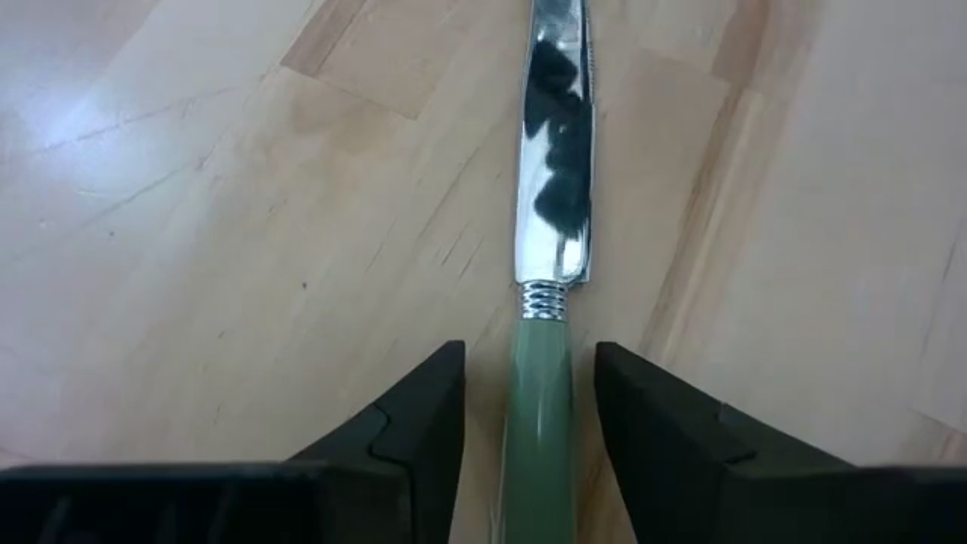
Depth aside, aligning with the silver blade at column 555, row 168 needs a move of 5 millimetres right and 40 millimetres up.
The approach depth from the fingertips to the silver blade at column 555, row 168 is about 19 millimetres.
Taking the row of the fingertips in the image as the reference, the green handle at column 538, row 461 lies below it.
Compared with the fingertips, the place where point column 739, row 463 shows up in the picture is lower.
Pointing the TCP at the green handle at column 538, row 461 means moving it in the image down.
